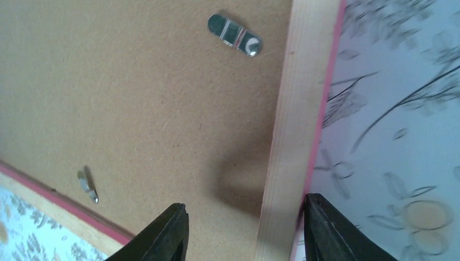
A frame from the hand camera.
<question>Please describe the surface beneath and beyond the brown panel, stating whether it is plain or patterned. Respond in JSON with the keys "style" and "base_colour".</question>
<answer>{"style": "patterned", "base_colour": "white or pale blue"}</answer>
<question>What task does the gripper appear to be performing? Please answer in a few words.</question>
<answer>Grasping the edge of a framed panel.</answer>
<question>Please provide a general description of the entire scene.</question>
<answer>A flat brown panel with a pale, raised wooden edging lies on a surface covered with a colourful printed pattern. Two small metallic pieces are visible on the panel. Two dark gripper fingers appear at the bottom of the view, close to the pale edging.</answer>
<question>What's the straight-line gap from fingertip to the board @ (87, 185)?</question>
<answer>13.7 centimeters</answer>
